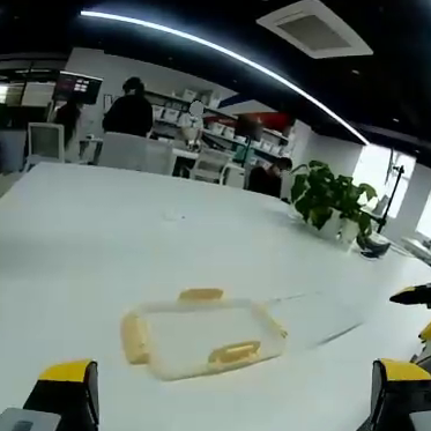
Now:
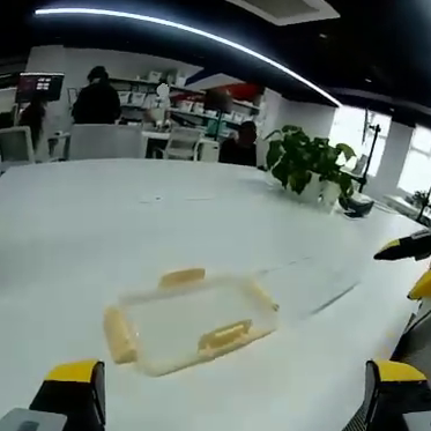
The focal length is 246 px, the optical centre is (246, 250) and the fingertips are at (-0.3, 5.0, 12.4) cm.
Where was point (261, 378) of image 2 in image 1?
[264, 396]
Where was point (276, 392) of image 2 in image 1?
[276, 411]
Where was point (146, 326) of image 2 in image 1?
[162, 334]
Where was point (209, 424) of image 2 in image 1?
out of view
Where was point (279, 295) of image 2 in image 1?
[288, 323]
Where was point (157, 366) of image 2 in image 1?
[168, 372]
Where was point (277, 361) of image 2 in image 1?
[281, 383]
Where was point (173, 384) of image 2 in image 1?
[182, 391]
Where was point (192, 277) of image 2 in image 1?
[209, 296]
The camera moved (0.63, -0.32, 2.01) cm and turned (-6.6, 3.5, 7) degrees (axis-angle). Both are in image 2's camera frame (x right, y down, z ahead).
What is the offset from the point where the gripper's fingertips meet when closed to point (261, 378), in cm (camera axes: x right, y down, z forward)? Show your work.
Same point in image 1: (264, 396)
Lens distortion: too large to triangulate
Depth ≈ 21.4 cm
Right of the camera ≈ 1.5 cm
Down from the camera ≈ 12.4 cm
Offset = (right, down, depth) - fingertips = (1.5, 12.4, 21.4) - (-0.3, 5.0, 12.4) = (1.8, 7.4, 9.0) cm
Would closing now pinch that exact spot? no
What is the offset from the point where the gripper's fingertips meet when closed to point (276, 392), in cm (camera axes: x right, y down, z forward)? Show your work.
Same point in image 1: (276, 411)
Lens distortion: too large to triangulate
Depth ≈ 20.2 cm
Right of the camera ≈ 2.9 cm
Down from the camera ≈ 13.3 cm
Offset = (right, down, depth) - fingertips = (2.9, 13.3, 20.2) - (-0.3, 5.0, 12.4) = (3.2, 8.3, 7.8) cm
Would closing now pinch that exact spot? no
